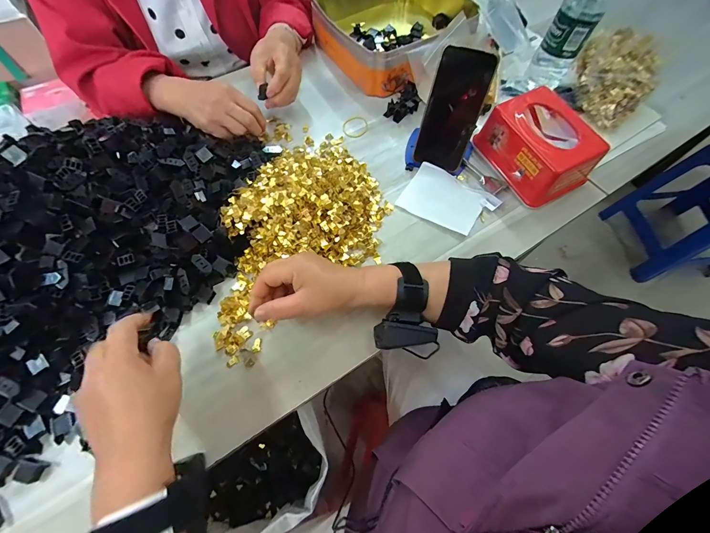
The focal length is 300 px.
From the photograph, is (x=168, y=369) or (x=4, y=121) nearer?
(x=168, y=369)

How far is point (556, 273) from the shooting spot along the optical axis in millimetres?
325

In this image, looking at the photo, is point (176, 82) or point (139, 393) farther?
point (176, 82)

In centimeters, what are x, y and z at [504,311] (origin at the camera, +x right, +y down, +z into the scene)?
(15.9, 4.8, 32.5)

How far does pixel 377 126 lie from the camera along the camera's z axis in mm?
536

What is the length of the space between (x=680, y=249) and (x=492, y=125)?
3.032 feet

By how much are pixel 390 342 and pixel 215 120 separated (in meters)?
0.424

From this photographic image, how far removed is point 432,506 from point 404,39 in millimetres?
739

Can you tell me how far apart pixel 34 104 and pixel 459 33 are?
5.091 ft

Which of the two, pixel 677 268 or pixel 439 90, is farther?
pixel 677 268

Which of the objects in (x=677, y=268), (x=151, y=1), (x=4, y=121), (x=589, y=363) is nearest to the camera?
(x=589, y=363)

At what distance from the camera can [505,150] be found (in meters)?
0.454

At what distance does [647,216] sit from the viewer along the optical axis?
108.4 centimetres

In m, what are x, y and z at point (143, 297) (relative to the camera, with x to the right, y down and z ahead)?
(-0.261, 0.038, 0.375)

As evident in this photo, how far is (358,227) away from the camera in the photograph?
1.439ft

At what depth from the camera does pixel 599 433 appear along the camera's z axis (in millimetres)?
186

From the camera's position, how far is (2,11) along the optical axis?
3.429 feet

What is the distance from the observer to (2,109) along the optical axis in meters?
1.090

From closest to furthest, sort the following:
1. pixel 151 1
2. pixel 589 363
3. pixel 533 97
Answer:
pixel 589 363, pixel 533 97, pixel 151 1

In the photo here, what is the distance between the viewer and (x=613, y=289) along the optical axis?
114.2 cm

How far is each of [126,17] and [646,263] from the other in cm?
152.8

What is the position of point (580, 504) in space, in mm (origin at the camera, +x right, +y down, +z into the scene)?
(128, 134, 172)

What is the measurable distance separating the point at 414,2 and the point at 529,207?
1.967 feet
